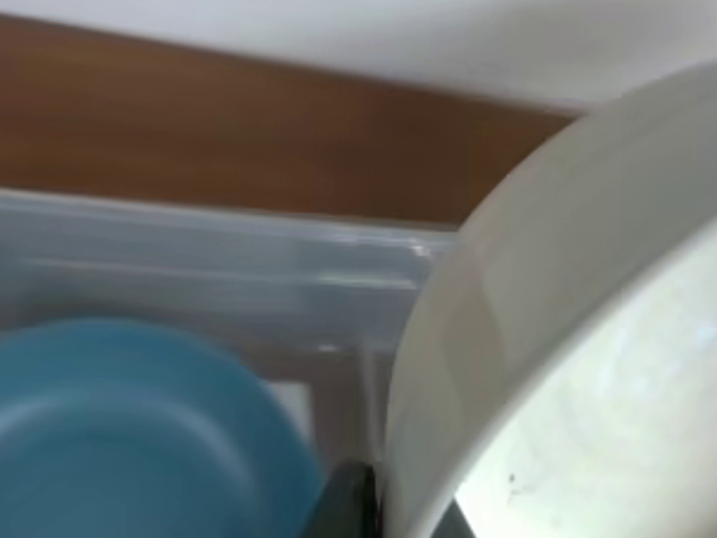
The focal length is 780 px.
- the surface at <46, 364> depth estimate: 36 cm
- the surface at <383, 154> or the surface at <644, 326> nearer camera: the surface at <644, 326>
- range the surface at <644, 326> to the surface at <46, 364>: 30 cm
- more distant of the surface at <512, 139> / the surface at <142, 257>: the surface at <512, 139>
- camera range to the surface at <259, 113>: 53 cm
